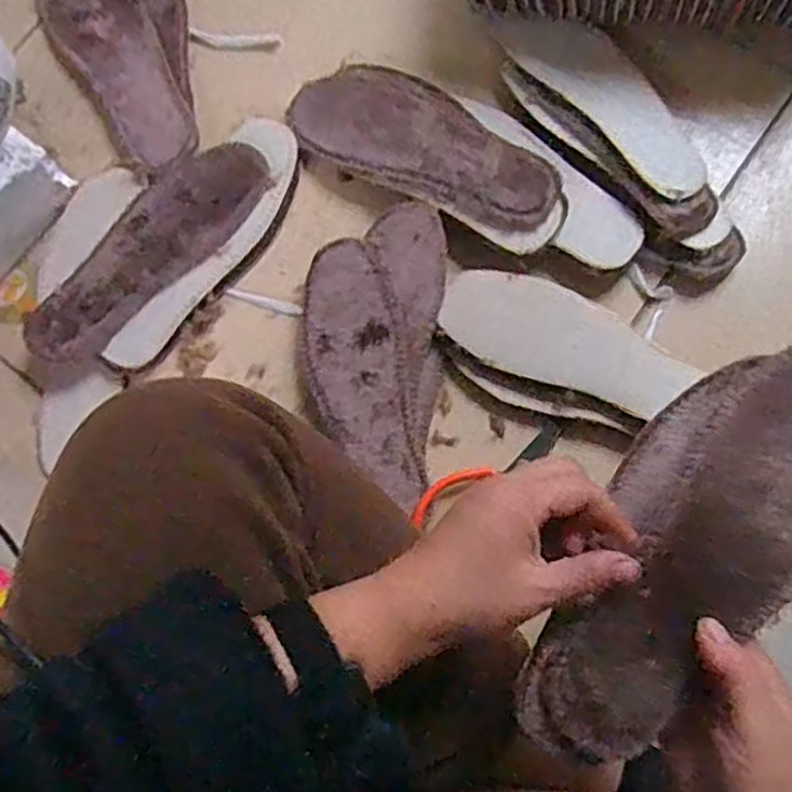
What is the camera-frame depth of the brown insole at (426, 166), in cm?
64.0
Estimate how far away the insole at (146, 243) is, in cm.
64.2
